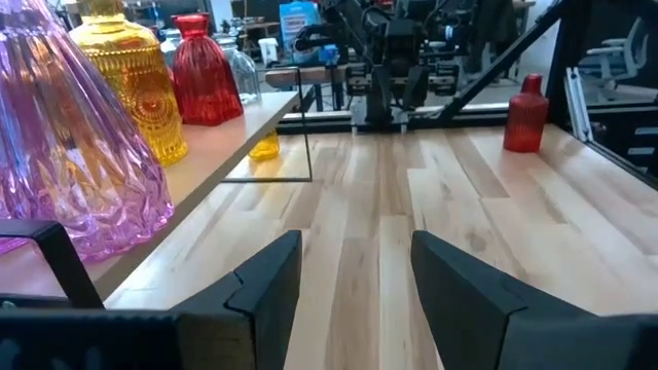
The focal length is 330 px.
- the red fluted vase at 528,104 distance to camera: 54.8 cm
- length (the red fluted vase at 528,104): 12.8 cm
